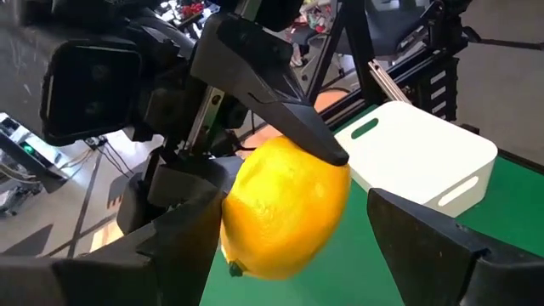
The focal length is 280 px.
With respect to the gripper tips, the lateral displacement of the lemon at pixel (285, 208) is 0.6 cm left.
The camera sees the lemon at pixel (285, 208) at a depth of 9.9 cm.
